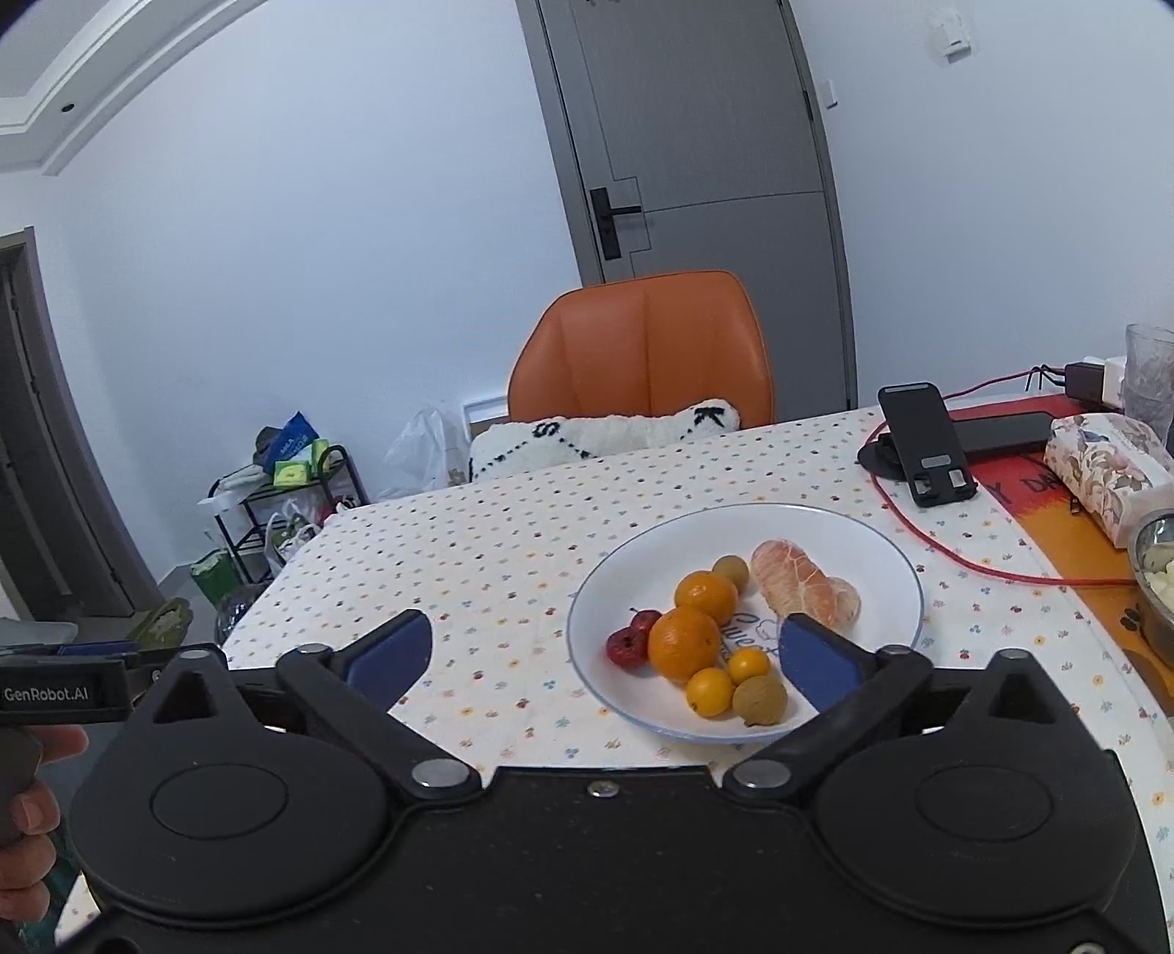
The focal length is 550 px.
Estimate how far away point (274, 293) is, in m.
1.666
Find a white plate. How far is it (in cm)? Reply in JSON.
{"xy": [642, 574], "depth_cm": 36.9}
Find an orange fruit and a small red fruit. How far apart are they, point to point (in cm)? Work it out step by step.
Orange fruit: pixel (682, 641), depth ~ 28.4 cm
Small red fruit: pixel (625, 643), depth ~ 30.6 cm
Difference in the image plane ~ 3.1 cm
Depth difference = 30.6 - 28.4 = 2.2 cm
Total distance = sqrt(difference in the image plane**2 + depth difference**2) = sqrt(3.1**2 + 2.2**2) = 3.8 cm
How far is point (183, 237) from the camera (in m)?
1.526
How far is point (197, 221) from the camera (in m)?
1.506
